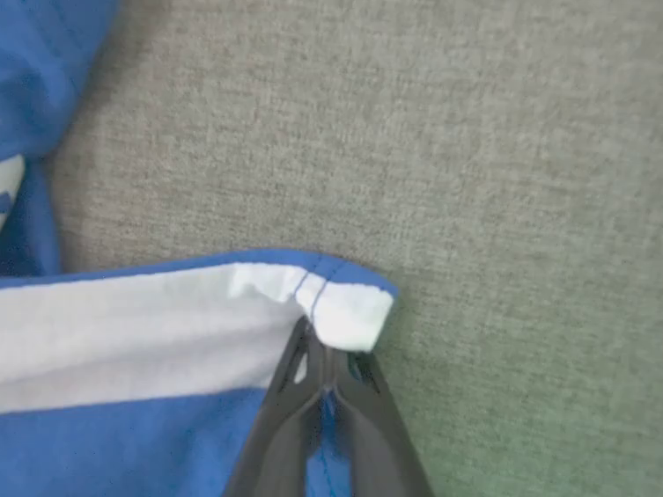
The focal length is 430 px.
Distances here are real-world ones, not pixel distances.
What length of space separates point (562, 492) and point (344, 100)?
0.309 ft

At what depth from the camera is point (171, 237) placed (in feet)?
0.32

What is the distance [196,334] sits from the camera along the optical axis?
0.09m

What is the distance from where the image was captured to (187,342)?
9.0cm

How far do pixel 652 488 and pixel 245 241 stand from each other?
0.328 feet

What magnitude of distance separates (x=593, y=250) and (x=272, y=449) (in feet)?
0.24

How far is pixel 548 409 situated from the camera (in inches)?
3.47

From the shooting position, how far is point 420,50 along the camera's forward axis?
91mm

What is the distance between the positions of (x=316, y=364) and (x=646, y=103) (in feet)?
0.27

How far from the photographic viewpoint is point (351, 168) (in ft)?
0.30

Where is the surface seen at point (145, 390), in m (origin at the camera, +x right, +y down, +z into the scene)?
(-0.040, 0.030, 0.091)

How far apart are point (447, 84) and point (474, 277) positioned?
40 mm

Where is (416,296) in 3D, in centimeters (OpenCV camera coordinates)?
(1.8, 1.0, 9.1)

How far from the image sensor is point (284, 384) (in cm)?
7.6

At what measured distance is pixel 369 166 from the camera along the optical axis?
3.59 inches

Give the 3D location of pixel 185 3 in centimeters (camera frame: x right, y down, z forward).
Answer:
(-3.2, -5.3, 9.6)

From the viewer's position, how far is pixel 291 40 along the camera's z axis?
93mm

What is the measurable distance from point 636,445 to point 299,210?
8.5 centimetres
